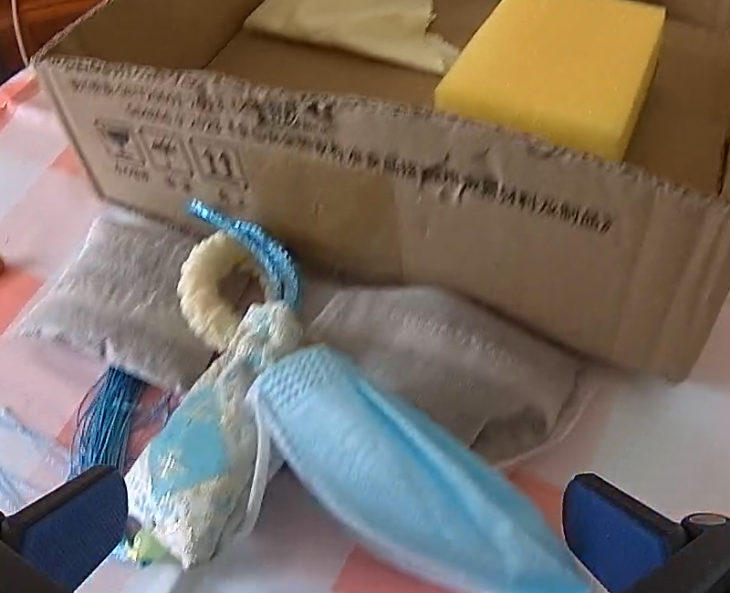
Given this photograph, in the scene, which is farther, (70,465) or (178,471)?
(70,465)

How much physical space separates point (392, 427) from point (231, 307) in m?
0.084

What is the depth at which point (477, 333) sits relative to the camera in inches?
7.66

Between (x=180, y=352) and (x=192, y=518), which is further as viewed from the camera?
(x=180, y=352)

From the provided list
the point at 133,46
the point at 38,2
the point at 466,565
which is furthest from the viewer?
the point at 38,2

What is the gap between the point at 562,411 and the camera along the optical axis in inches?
7.60

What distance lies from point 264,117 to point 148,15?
0.400ft

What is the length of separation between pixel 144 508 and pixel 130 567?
2.3cm

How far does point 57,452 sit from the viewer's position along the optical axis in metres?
0.206

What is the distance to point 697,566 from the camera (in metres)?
0.081

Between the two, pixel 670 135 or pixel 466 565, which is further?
pixel 670 135

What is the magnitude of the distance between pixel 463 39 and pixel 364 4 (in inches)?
2.01

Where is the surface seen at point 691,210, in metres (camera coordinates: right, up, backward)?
(0.076, 0.020, -0.145)

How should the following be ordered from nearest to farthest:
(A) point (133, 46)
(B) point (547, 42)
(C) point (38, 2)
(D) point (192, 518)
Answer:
(D) point (192, 518), (B) point (547, 42), (A) point (133, 46), (C) point (38, 2)

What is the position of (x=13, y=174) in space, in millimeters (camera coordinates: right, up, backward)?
(-174, 62, -303)

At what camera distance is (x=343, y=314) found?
8.14 inches

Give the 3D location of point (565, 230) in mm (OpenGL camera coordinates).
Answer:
(51, 17, -169)

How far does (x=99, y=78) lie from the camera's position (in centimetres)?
21.1

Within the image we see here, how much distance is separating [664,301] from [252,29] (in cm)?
24.0

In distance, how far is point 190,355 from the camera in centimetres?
21.2

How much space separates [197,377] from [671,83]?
24.2 centimetres

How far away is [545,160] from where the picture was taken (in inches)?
6.13

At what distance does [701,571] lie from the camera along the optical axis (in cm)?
7.9
